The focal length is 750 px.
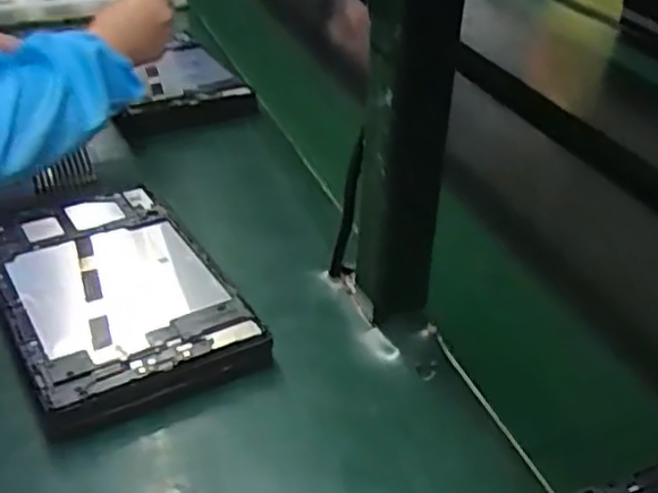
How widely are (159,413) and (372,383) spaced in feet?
0.47

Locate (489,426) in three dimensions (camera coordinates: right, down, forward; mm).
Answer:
(101, 114, 470)

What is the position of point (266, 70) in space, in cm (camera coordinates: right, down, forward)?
(-10.9, -30.5, 130.4)

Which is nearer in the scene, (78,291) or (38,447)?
(38,447)

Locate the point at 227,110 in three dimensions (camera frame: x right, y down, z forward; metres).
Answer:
(-0.112, -0.151, 0.832)

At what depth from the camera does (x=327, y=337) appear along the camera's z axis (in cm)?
55.2

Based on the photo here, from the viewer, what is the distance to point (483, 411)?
48.1cm

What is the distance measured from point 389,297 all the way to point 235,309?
0.12m

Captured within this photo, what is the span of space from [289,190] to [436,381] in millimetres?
295

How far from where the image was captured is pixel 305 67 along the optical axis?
1287 millimetres

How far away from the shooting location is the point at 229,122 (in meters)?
0.83

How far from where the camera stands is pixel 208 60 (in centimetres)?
90.6

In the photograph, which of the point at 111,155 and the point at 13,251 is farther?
the point at 111,155

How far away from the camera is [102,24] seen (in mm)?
867

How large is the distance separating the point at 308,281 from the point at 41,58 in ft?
0.99

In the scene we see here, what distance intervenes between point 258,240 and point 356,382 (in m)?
0.19

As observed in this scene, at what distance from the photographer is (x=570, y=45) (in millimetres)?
1219

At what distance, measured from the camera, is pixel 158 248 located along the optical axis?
1.963 feet

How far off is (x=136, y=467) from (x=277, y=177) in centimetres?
39.3

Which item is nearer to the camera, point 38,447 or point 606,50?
point 38,447

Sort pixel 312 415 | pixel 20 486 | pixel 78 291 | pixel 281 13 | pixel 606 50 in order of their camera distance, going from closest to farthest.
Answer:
pixel 20 486 < pixel 312 415 < pixel 78 291 < pixel 606 50 < pixel 281 13

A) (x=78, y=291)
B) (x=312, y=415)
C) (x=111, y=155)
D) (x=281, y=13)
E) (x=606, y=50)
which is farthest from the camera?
(x=281, y=13)

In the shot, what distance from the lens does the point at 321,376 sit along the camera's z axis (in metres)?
0.52
